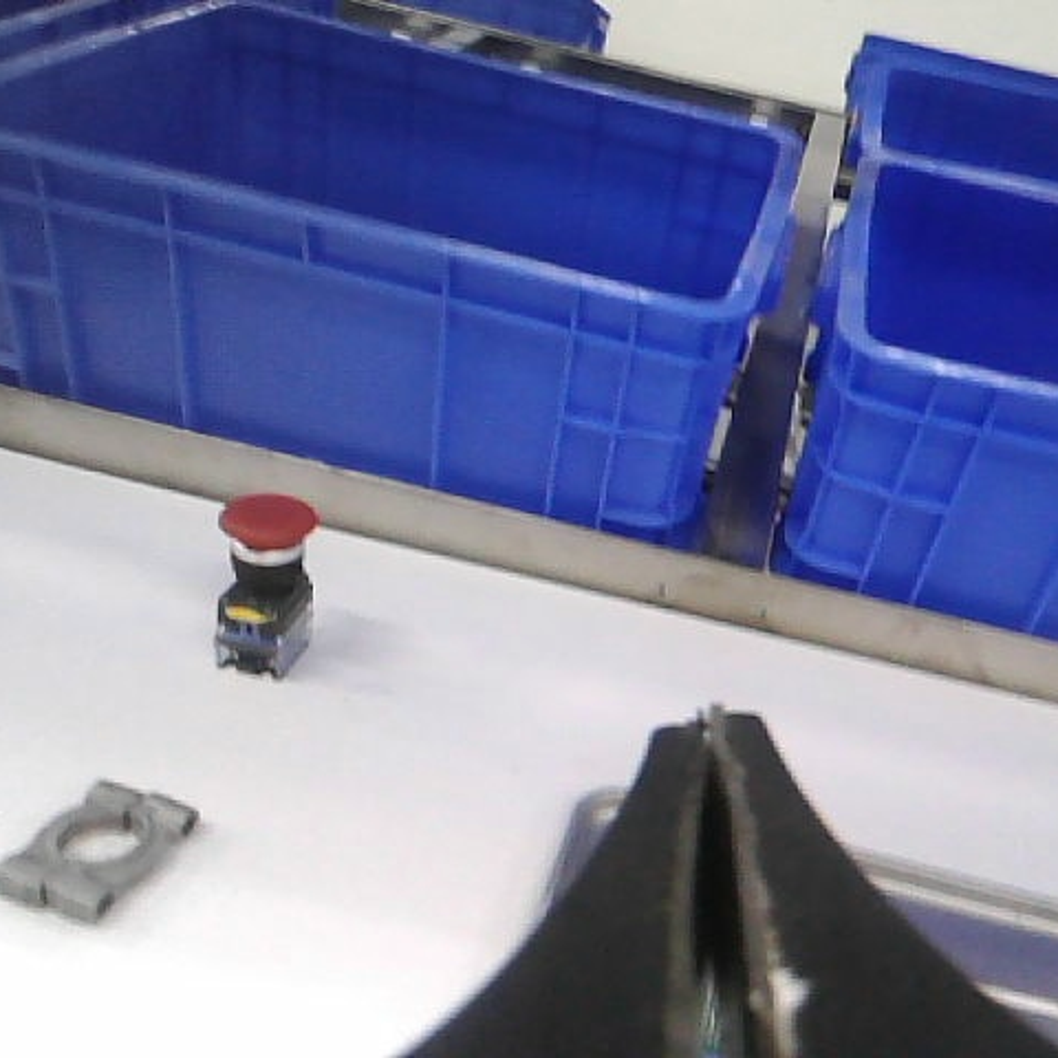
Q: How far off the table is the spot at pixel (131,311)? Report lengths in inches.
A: 3.8 inches.
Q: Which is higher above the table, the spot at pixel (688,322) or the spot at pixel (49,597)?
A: The spot at pixel (688,322).
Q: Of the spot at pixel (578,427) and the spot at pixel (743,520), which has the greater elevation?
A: The spot at pixel (578,427).
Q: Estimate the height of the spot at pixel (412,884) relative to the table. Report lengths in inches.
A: 0.0 inches.
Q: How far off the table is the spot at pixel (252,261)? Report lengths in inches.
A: 5.5 inches.
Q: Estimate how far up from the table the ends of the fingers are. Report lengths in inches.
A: 9.7 inches.
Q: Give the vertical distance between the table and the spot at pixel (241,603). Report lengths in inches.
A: 1.5 inches.
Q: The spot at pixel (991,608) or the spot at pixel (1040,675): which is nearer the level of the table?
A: The spot at pixel (1040,675).
